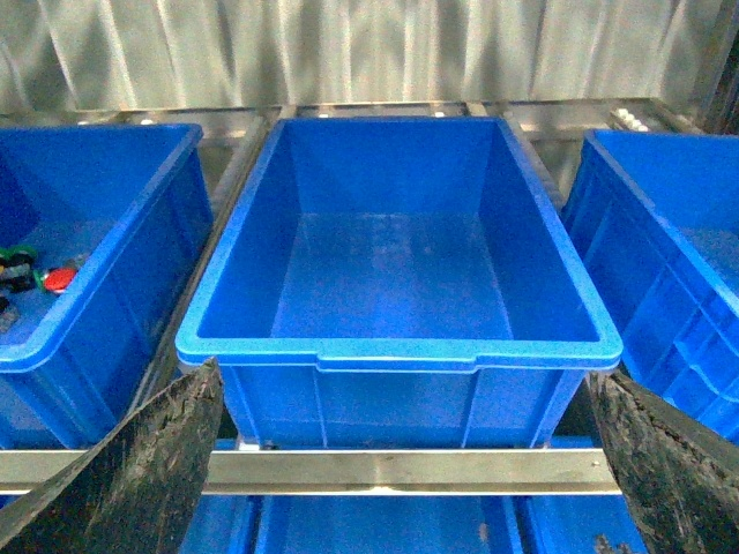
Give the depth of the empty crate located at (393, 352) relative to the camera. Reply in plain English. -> The empty crate located at (393, 352) sits about 34.5 centimeters away.
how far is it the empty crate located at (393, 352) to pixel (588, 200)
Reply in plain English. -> That's roughly 45.0 centimeters.
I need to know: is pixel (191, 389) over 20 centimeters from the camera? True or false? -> false
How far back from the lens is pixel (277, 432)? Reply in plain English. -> 44.4 centimeters, roughly.
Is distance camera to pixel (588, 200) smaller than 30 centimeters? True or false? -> false
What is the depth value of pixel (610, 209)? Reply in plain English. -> 58.1 centimeters from the camera.
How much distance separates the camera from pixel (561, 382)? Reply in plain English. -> About 37.4 centimeters.
